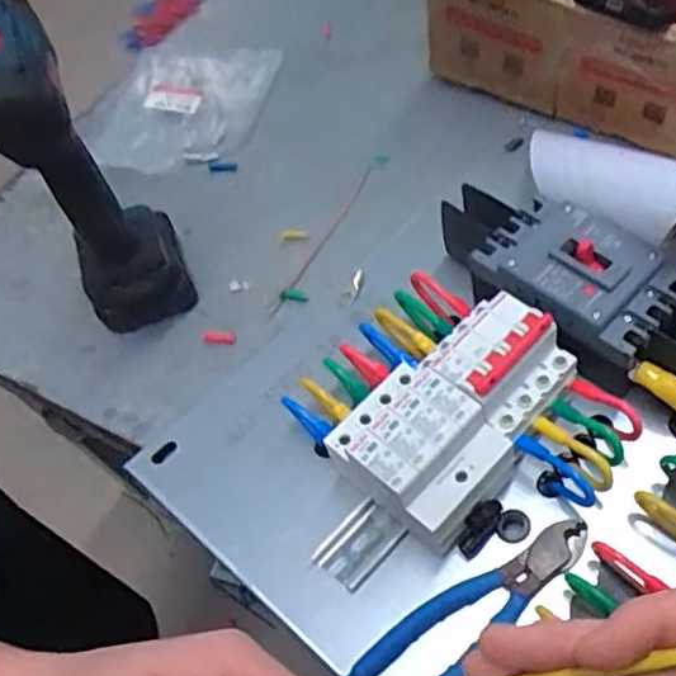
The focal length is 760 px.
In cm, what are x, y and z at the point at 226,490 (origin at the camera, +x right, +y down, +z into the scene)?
(-7.1, 10.2, 51.1)

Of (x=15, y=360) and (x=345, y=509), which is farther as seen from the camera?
(x=15, y=360)

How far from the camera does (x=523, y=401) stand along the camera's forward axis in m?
0.449

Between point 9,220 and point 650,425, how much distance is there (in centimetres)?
54.6

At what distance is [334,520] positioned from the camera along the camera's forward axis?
0.479 meters

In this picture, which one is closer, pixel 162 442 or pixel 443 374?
pixel 443 374

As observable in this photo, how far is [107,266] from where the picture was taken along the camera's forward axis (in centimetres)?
55.8

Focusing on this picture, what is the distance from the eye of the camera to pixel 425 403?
428mm

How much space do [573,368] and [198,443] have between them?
25.6 centimetres

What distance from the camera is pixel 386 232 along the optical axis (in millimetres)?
606

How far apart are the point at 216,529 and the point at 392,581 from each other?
12.2cm

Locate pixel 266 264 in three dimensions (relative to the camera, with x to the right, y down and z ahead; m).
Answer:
(-0.052, -0.055, 0.618)

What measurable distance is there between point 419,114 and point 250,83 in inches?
6.00

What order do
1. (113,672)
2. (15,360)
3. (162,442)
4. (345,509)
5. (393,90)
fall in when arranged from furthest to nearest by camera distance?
(393,90), (15,360), (162,442), (345,509), (113,672)

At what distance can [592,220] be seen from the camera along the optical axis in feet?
1.617

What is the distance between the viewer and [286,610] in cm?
46.0

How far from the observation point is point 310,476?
50.4cm

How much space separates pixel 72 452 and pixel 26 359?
0.448m

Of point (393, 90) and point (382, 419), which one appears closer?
point (382, 419)

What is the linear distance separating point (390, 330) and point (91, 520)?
631 millimetres

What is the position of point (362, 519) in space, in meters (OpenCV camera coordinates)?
(0.016, 0.115, 0.471)

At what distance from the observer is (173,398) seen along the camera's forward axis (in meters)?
0.554

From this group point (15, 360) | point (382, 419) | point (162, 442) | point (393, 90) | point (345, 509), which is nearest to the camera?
point (382, 419)
